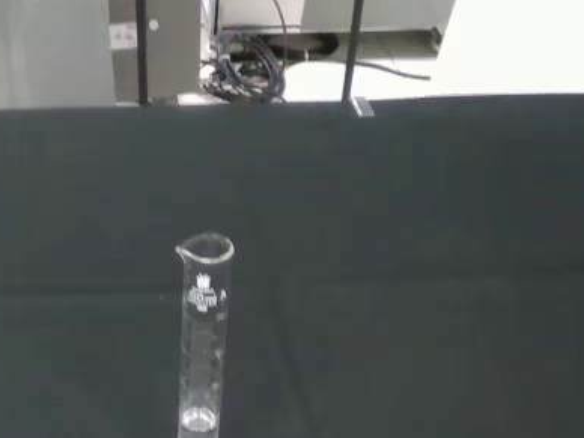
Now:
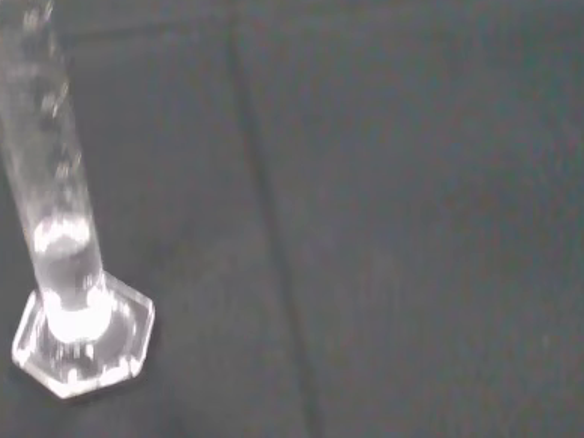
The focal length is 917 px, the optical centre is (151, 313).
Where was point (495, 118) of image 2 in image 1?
[444, 359]
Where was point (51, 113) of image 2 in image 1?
[217, 358]
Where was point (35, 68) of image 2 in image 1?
[215, 337]
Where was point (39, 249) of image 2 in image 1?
[186, 425]
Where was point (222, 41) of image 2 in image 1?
[268, 290]
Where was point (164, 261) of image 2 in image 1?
[241, 435]
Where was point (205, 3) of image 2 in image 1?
[256, 263]
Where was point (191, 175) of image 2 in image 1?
[255, 380]
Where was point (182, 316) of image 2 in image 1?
out of view
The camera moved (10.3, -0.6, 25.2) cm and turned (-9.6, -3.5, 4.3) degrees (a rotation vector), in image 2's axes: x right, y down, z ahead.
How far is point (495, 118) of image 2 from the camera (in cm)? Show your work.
Match in image 1: (444, 359)
Lens distortion: small
Without the rotation = (444, 359) rotated by (9.6, 3.5, -4.3) degrees = (507, 179)
Disparity in y = 179 - 118 = 61 px
Pixels from centre = 179 - 313 = -134 px
Depth = (focal length * move down - pixels from centre * move ahead) / disparity = (917 * (-0.6) - (-134) * 25.2) / 61 = (-550.2 - (-3376.8)) / 61 = 2826.6 / 61 = 46.3 cm
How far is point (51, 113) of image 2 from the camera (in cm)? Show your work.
Match in image 1: (217, 358)
Lens distortion: small
Without the rotation = (217, 358) rotated by (9.6, 3.5, -4.3) degrees = (272, 196)
Disparity in x = 272 - 51 = 221 px
Pixels from centre = 272 - 151 = 121 px
Depth = (focal length * move right - pixels from centre * move ahead) / disparity = (917 * 10.3 - 121 * 25.2) / 221 = (9445.1 - 3049.2) / 221 = 6395.9 / 221 = 28.9 cm
